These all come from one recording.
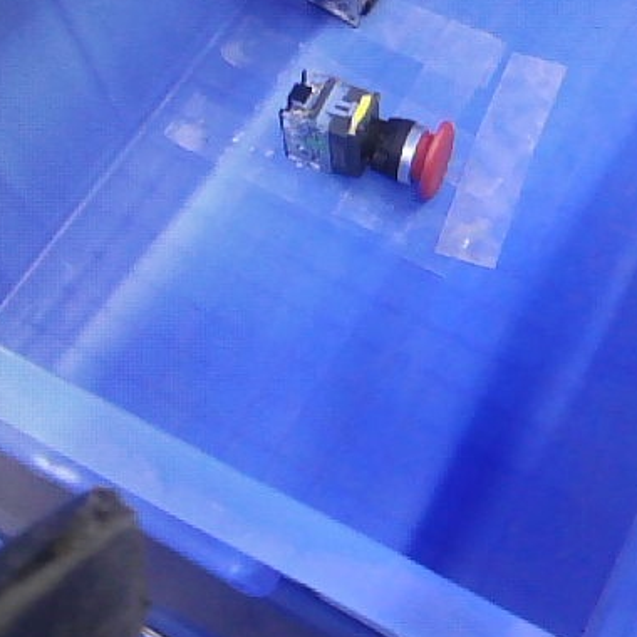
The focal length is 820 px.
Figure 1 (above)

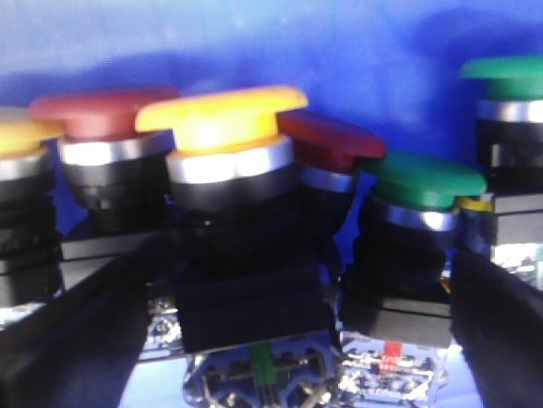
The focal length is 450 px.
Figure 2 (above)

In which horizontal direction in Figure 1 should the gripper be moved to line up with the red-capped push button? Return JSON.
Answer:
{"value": "right"}
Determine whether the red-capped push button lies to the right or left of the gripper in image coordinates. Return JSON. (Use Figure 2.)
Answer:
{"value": "left"}
